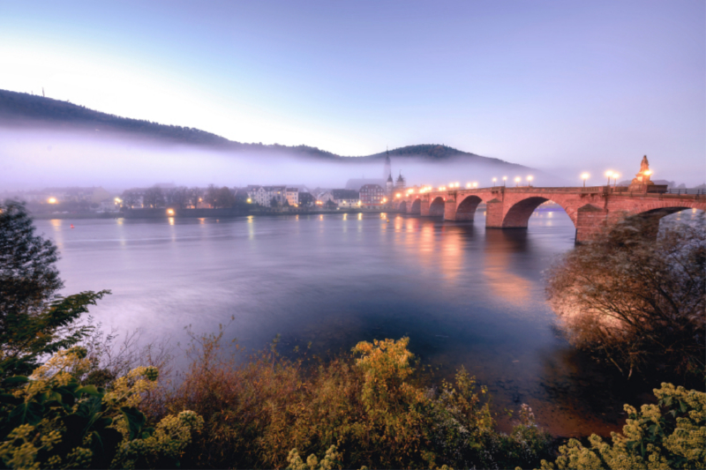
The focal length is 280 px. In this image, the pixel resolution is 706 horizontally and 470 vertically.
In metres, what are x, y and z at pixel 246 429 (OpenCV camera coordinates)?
(-2.33, 4.28, 6.15)

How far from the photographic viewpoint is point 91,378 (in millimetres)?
7035

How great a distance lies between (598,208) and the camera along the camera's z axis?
104ft

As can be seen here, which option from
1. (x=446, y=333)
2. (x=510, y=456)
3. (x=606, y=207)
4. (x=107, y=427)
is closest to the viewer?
(x=107, y=427)

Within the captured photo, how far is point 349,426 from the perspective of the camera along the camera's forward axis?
20.1ft

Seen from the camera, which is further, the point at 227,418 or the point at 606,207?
the point at 606,207

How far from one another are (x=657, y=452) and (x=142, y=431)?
6.59m

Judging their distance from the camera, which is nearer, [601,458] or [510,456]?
[601,458]

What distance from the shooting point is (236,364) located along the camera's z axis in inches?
438

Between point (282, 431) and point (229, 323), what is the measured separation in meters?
11.3

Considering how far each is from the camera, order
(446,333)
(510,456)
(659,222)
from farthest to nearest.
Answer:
(446,333) > (659,222) > (510,456)

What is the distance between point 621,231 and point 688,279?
7.39 ft

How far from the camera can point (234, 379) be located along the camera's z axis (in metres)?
8.05

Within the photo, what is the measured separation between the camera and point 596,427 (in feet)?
24.7

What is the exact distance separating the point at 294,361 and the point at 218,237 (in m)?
47.8

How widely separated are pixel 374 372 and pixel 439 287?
1544cm

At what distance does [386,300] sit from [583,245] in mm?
11083

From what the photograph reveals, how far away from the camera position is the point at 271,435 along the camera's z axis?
227 inches

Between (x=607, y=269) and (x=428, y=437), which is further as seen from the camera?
(x=607, y=269)

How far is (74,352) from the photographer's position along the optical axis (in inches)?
146

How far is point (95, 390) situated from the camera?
259 cm

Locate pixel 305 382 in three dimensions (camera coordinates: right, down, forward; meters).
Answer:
(-1.47, 4.60, 8.74)

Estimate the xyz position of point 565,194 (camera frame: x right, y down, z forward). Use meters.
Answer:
(27.84, -5.33, 36.78)
